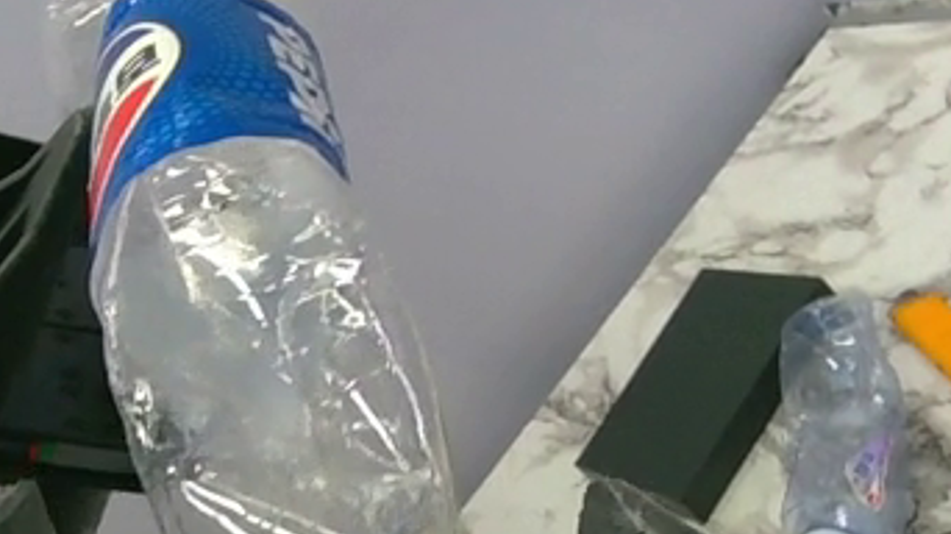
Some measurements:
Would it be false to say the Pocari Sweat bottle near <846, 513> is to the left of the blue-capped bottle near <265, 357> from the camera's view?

yes

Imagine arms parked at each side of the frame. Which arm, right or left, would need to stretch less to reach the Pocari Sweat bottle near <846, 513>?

right

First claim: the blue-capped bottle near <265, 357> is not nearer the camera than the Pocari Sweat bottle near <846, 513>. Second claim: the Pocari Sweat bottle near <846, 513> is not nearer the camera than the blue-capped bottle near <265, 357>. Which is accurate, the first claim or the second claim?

the second claim

